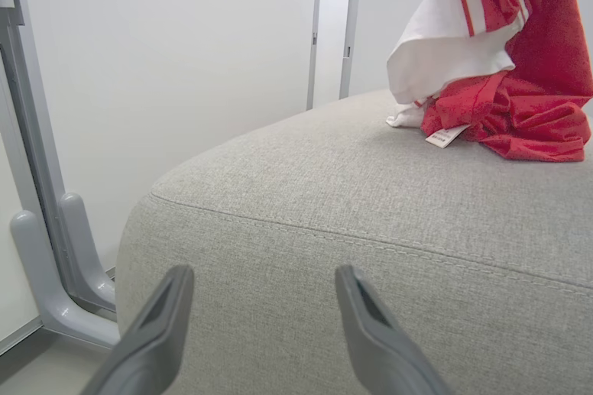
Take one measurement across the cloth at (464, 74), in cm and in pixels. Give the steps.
Actual size ≈ 16.1 cm
Opposite edges: (388, 74), (591, 74)
Size in pixels = 591 − 388 = 203 px
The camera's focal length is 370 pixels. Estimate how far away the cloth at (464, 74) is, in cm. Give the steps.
Distance = focal length × actual size / size in pixels = 370 × 16.1 / 203 = 29.3 cm
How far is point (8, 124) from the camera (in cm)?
45.7
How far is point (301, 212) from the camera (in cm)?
26.4
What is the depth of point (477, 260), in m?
0.217
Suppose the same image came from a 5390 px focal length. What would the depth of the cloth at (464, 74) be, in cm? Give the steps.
Distance = focal length × actual size / size in pixels = 5390 × 16.1 / 203 = 427.5 cm
